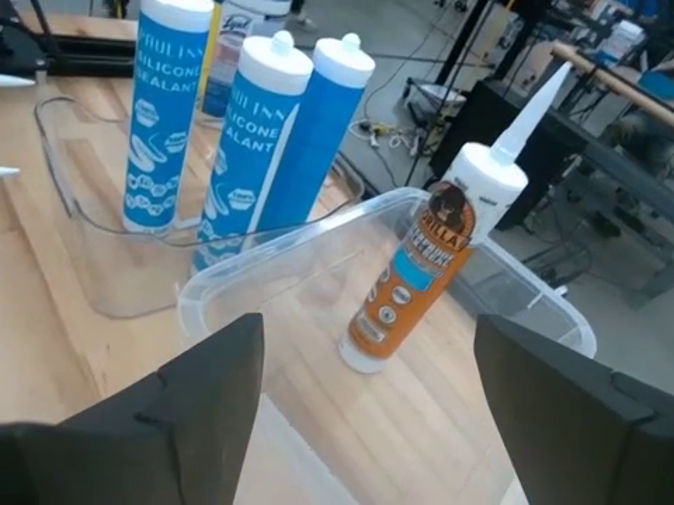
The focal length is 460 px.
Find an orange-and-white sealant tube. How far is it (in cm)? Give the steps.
Pixel: (476, 191)
Endpoints: (431, 194), (486, 235)
Size in the image = sqrt((486 - 431)^2 + (235 - 194)^2) = 69 px
True size ≈ 4.7 cm
Depth = focal length * true size / size in the image = 460 * 4.7 / 69 = 31.3 cm
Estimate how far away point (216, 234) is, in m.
0.38
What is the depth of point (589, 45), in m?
2.50
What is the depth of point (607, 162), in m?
2.37
